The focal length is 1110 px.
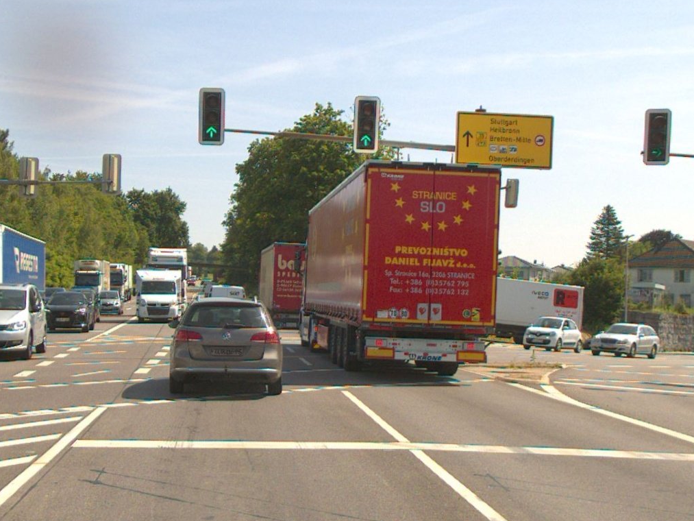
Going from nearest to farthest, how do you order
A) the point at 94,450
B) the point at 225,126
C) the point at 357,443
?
the point at 94,450
the point at 357,443
the point at 225,126

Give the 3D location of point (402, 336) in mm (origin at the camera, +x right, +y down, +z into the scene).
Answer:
(1201, 1578, 24277)

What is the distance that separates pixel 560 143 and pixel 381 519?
22003 millimetres

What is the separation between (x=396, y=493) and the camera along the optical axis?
8.85 meters

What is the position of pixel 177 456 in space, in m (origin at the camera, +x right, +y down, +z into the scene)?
(-1.63, 1.81, 10.56)

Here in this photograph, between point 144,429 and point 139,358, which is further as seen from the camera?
point 139,358

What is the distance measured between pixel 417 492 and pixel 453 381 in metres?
12.7

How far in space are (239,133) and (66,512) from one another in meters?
21.2

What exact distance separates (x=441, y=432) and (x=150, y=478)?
4.62 meters

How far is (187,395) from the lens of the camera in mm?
16801

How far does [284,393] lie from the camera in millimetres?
16799

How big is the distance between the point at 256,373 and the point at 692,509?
8.34m

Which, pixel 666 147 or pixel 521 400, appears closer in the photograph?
pixel 521 400

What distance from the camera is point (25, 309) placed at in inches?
988

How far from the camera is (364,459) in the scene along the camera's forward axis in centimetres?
1055

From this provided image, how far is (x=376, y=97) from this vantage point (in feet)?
92.2

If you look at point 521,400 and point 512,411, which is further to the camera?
point 521,400

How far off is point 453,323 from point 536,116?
9638 mm

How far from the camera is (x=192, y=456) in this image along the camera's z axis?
34.0 feet

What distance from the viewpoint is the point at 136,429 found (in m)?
12.6

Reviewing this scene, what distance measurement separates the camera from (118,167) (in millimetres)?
37870

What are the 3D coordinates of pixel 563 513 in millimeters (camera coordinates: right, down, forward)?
(1572, 1753, 8168)

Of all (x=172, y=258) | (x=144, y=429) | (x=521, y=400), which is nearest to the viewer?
(x=144, y=429)
